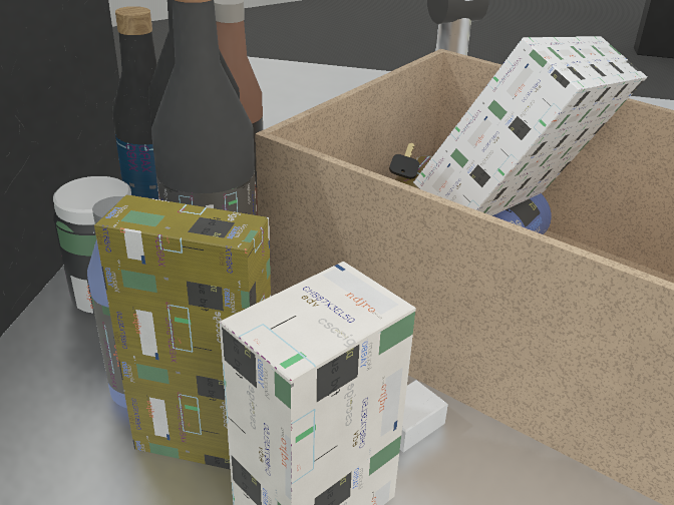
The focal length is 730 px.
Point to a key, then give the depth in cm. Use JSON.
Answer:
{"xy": [404, 164], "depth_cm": 68.8}

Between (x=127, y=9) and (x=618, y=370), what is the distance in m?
0.51

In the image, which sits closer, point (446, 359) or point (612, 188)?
point (446, 359)

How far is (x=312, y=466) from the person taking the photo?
1.355 feet

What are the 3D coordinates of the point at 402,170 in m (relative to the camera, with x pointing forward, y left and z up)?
(0.685, -0.062, 0.077)

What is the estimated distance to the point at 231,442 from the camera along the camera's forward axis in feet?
1.48

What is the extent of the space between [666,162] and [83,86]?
3.015 ft

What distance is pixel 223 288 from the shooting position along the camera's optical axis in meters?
0.43

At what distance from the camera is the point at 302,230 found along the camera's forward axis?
61.3 centimetres

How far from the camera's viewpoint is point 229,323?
0.40 m

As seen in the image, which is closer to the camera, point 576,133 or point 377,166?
point 576,133

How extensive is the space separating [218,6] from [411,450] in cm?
44.0

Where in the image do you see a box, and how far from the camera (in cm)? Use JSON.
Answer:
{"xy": [179, 316], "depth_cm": 45.5}

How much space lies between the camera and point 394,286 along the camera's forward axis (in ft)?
1.89

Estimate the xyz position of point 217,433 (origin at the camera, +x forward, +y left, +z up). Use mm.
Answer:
(506, 82, -124)

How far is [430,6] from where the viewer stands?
884mm

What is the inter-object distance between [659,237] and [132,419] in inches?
20.97

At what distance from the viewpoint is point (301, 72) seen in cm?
120.5

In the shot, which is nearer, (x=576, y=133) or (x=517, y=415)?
(x=517, y=415)
